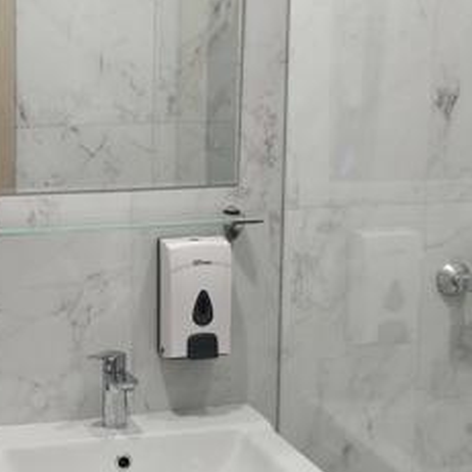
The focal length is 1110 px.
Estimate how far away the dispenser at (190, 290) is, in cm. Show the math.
Endpoints: (195, 236), (195, 360)
Real span ~ 22.7 cm
Span in pixels = 360 - 236 = 124 px
Distance = focal length * real span / span in pixels = 1110 * 22.7 / 124 = 203.2 cm
